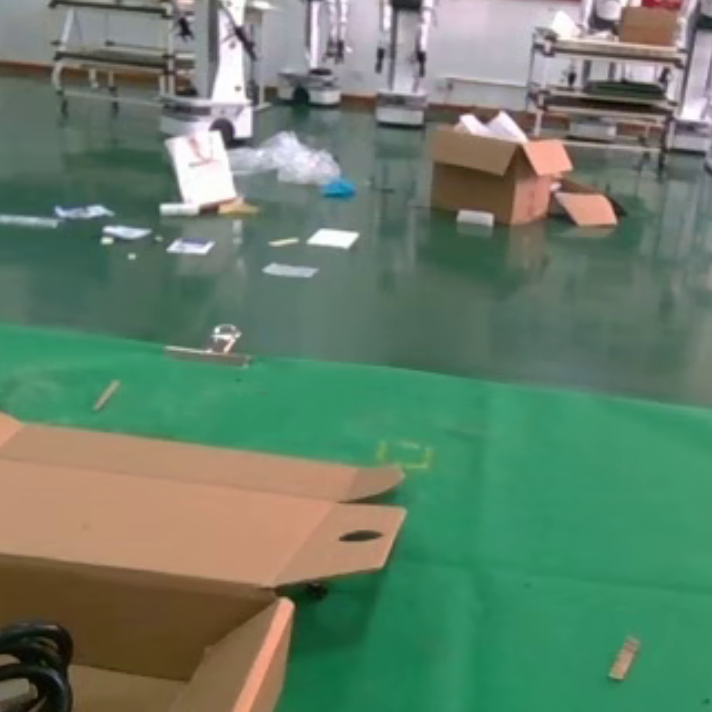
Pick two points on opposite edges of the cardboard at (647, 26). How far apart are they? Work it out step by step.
Physical size ≈ 36.0 cm
Opposite edges: (619, 24), (677, 29)
Size in the image = √((677 - 619)² + (29 - 24)²) = 58 px
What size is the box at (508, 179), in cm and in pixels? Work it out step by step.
Physical size ≈ 59.5 cm
Opposite edges: (432, 171), (554, 184)
Size in the image = √((554 - 432)² + (184 - 171)²) = 123 px
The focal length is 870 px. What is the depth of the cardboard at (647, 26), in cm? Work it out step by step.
Depth = focal length · physical size / size in the image = 870 · 36.0 / 58 = 540.0 cm
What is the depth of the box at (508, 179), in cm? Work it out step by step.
Depth = focal length · physical size / size in the image = 870 · 59.5 / 123 = 420.9 cm
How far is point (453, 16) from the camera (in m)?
5.70
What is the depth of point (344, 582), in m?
0.49
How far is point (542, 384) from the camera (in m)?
2.70
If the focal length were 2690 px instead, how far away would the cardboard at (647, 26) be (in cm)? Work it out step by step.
Depth = focal length · physical size / size in the image = 2690 · 36.0 / 58 = 1669.7 cm
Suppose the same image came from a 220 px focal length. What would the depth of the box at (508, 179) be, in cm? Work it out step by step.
Depth = focal length · physical size / size in the image = 220 · 59.5 / 123 = 106.4 cm
